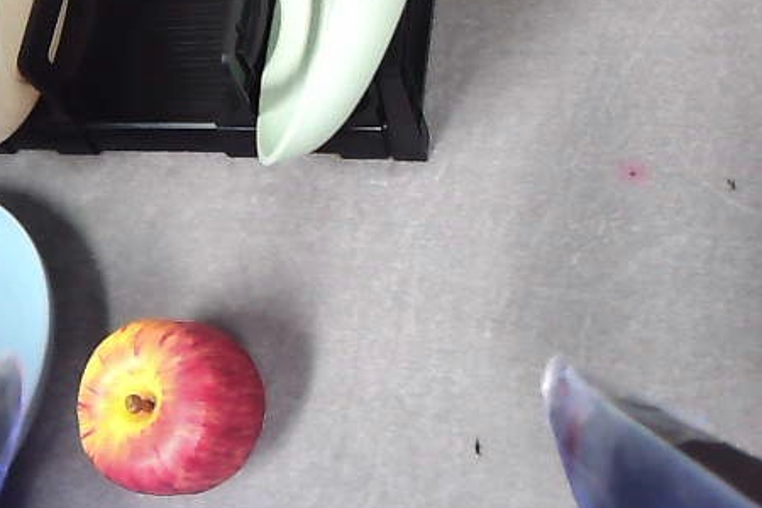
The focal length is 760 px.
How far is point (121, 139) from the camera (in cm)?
40.0
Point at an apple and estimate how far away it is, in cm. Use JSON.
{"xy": [171, 393], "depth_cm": 28.8}
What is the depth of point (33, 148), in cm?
42.4
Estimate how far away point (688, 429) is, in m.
0.11
